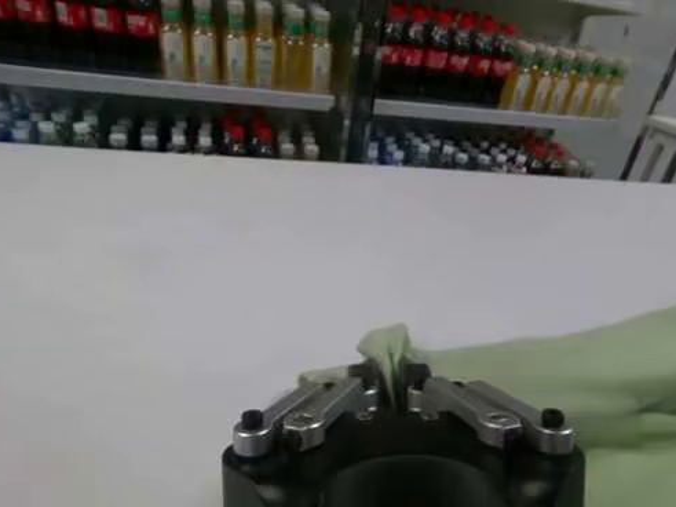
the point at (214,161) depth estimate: 540 millimetres.
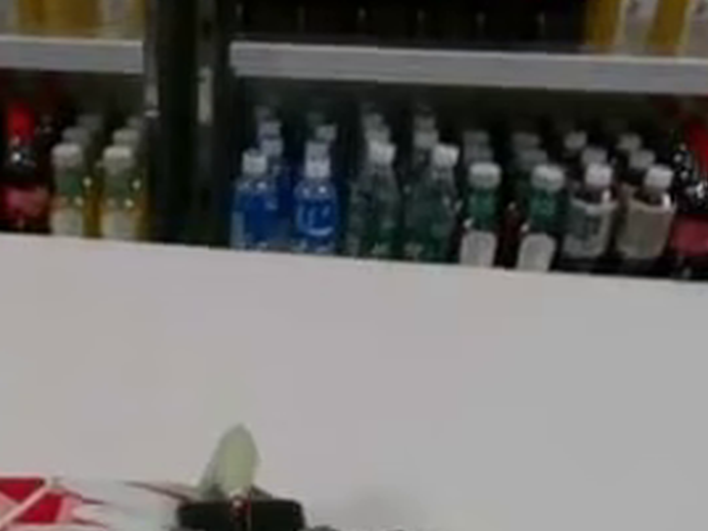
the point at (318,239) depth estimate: 1178 millimetres.
